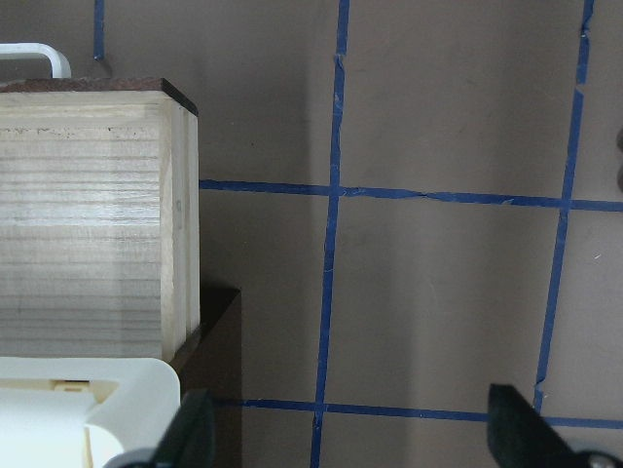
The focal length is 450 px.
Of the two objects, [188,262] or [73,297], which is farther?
[73,297]

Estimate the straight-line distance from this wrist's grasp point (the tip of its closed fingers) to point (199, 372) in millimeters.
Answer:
207

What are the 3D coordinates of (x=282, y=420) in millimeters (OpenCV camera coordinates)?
(-39, 212, 503)

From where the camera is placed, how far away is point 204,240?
0.48m

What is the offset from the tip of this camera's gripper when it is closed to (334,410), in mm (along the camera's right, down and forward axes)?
(8, 140, 341)

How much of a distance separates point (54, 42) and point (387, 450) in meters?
0.56

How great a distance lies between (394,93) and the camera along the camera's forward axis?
1.483 ft

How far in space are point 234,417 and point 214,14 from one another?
1.332 feet

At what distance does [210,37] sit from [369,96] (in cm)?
16.9

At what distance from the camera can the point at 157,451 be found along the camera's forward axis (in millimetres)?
111

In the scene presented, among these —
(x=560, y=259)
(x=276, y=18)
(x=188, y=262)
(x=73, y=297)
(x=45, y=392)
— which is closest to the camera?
(x=45, y=392)

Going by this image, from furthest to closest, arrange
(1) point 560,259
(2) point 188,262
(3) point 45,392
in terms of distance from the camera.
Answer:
(1) point 560,259
(2) point 188,262
(3) point 45,392

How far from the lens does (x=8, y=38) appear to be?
453 millimetres

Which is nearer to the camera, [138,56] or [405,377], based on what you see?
[138,56]

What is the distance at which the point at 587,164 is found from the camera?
458mm

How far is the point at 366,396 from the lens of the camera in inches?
19.59

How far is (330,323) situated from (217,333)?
0.465 ft

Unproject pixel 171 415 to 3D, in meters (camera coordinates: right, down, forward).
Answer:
(-0.085, 0.108, 0.263)

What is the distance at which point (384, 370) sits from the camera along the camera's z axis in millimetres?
493

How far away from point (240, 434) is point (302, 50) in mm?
413

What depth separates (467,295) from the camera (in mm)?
480

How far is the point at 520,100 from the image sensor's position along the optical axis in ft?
1.48

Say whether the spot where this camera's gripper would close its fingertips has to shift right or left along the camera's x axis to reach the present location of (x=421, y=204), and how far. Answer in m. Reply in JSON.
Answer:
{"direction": "right", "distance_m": 0.098}

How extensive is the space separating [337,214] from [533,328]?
0.803 ft

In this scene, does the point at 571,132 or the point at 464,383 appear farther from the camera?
the point at 464,383

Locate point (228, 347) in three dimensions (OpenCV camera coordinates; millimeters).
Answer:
(-84, 110, 427)

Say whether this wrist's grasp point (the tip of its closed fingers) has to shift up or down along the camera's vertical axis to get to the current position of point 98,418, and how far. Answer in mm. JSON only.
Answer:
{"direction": "down", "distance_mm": 28}
